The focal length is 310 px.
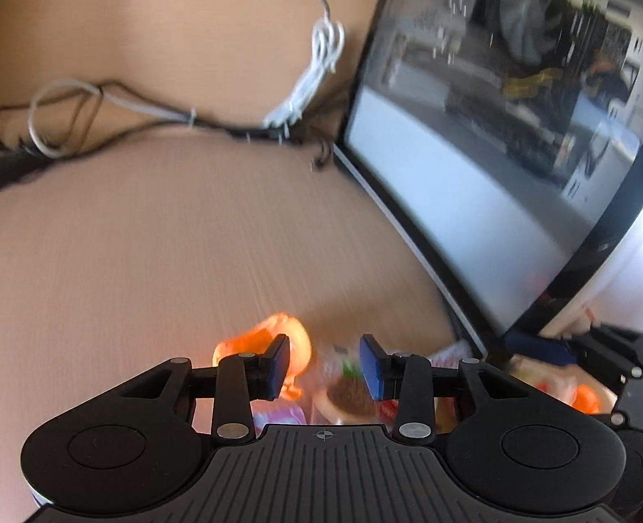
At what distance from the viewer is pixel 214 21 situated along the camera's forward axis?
10.92 inches

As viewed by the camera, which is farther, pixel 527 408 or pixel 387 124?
pixel 387 124

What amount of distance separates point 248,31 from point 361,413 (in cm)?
41.3

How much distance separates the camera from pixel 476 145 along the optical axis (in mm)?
202

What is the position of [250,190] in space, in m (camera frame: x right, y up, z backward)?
(-0.074, 0.074, -0.312)

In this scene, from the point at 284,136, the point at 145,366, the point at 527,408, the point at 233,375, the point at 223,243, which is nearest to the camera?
the point at 527,408

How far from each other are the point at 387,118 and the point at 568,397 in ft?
1.033

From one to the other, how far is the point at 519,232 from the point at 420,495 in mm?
183

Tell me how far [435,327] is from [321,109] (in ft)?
1.086

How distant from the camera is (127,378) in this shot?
14.5 cm

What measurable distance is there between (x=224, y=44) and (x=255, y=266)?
0.961 ft

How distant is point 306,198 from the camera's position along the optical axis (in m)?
0.326

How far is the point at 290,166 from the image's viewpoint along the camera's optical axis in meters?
0.373

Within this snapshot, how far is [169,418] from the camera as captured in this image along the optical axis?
2.39 inches

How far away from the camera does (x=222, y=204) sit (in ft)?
0.935

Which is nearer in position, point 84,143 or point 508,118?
point 508,118

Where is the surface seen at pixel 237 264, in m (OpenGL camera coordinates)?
(-0.065, -0.002, -0.233)

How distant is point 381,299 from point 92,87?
0.426 metres

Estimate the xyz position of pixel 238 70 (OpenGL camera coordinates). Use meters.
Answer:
(-0.107, 0.248, -0.338)

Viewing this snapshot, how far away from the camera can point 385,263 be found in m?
0.275

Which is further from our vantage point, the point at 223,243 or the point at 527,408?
the point at 223,243

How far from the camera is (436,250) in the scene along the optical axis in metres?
0.253

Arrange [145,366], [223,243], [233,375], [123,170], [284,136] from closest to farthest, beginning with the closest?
[233,375]
[145,366]
[223,243]
[123,170]
[284,136]
